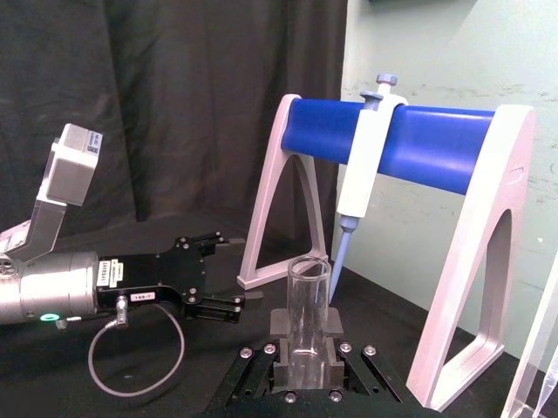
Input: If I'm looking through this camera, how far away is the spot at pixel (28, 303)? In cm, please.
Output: 27.6
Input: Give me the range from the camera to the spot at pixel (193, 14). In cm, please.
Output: 66.8
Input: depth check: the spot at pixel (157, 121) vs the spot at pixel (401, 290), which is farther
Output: spot at pixel (401, 290)
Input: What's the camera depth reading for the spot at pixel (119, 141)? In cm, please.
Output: 66.8
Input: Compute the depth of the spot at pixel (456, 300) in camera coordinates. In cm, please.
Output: 27.4
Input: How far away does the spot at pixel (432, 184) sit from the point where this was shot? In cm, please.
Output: 30.3
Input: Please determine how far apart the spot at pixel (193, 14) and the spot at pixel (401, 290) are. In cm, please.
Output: 79.4
